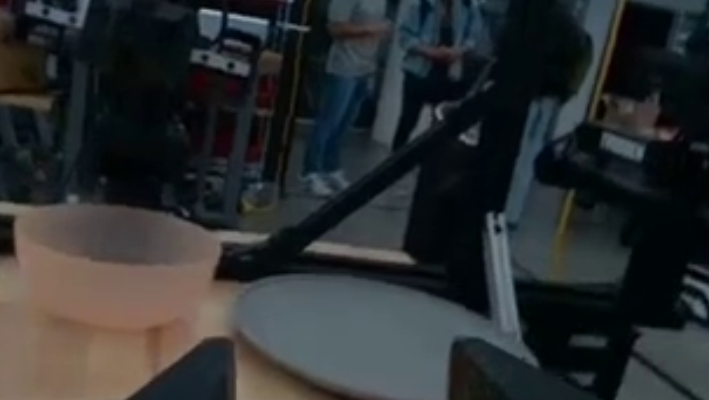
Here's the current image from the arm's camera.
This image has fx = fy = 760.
Compared with the point at x=90, y=232, is the point at x=17, y=174 closer to the camera? (yes/no) no
Estimate the camera's range to the point at x=352, y=73. 5.0 meters
I'd like the distance from the camera to the point at x=696, y=284. 0.9 meters
How far is the point at x=668, y=22 from where the picture was taken? 5.4 meters
